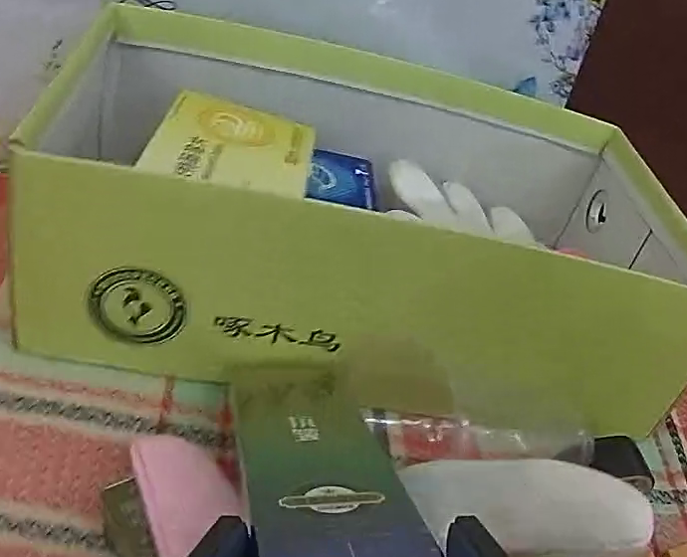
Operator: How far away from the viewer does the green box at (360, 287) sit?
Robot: 9.8in
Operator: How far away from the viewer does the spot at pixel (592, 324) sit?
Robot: 10.3in
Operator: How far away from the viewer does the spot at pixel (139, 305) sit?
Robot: 9.8in
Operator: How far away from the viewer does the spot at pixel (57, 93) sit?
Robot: 9.7in
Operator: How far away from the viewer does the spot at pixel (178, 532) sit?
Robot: 7.0in
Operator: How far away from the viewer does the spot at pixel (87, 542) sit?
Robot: 8.1in
